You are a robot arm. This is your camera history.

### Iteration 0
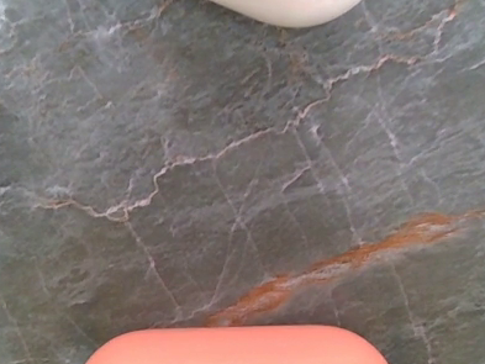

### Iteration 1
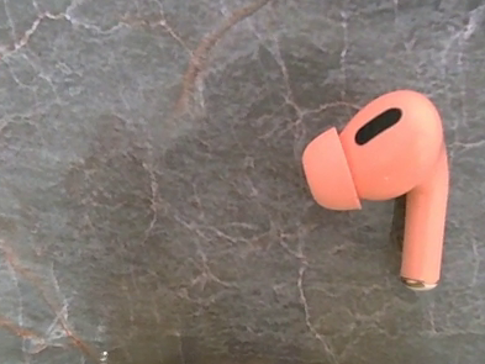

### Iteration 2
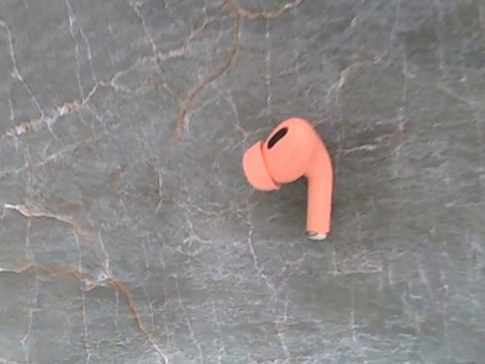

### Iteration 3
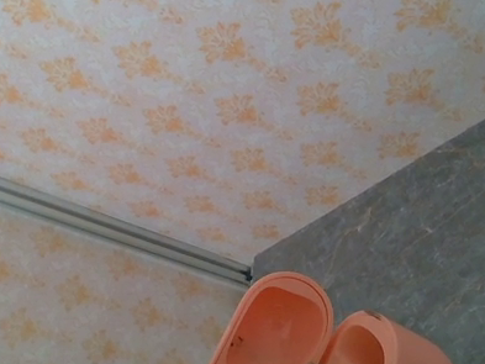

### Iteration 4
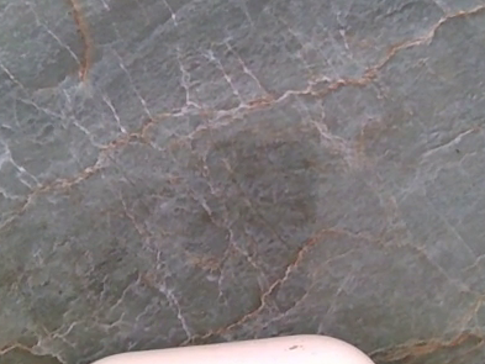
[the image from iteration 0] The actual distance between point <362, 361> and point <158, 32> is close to 3 inches.
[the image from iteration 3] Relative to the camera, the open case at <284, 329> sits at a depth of 4 inches.
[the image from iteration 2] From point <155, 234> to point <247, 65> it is 2 inches.
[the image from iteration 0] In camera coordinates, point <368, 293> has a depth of 4 inches.
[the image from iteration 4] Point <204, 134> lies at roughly 4 inches from the camera.
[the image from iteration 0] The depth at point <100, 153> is 3 inches.
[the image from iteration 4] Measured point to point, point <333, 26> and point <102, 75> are 2 inches apart.
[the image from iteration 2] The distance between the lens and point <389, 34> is 5 inches.
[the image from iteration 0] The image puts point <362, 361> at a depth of 3 inches.
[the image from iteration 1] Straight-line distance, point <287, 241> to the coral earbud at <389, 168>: 1 inch.
